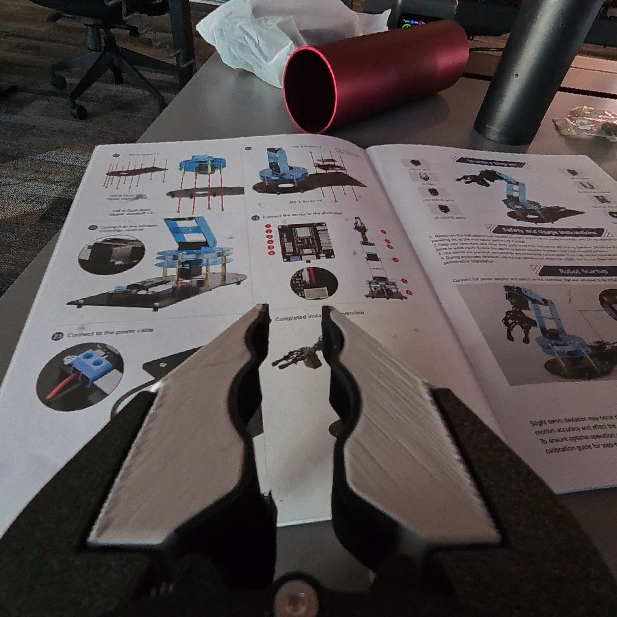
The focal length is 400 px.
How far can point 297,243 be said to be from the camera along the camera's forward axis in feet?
0.776

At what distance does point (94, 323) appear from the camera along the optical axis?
0.187 meters

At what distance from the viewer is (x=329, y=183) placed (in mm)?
284

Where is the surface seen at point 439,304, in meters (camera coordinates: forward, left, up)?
(0.217, -0.071, 0.000)

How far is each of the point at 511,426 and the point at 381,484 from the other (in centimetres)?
12.6

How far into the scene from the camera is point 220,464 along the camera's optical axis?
2.84 inches

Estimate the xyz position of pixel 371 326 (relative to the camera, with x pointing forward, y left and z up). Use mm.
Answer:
(196, -31, -10)

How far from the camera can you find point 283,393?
0.166 metres

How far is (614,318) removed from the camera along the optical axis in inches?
8.93

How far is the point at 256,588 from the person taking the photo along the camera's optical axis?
0.386ft

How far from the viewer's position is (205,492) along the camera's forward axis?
67mm

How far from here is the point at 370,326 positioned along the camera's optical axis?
0.196 metres

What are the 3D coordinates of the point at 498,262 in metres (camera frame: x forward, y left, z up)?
(0.251, -0.117, 0.026)

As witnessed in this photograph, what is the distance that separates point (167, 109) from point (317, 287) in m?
0.255
